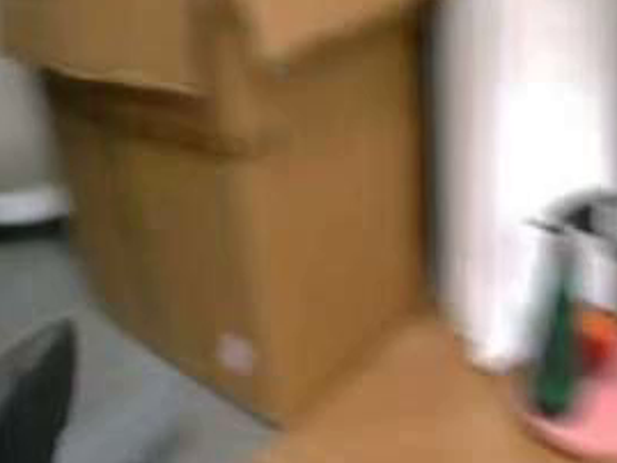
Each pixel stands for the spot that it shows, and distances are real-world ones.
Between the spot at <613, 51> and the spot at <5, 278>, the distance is 1.132 meters.
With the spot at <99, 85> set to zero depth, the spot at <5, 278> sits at 0.373 meters.
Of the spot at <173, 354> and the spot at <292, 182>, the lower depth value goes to the spot at <292, 182>.
